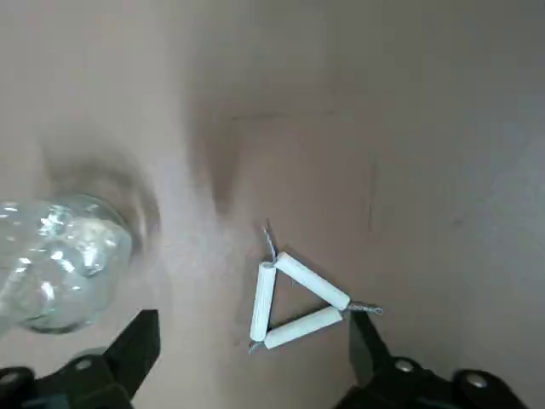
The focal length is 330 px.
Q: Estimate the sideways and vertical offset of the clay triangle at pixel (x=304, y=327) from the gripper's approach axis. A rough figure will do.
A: 28 mm right, then 40 mm down
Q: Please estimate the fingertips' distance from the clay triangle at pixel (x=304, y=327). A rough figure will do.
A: 83 mm
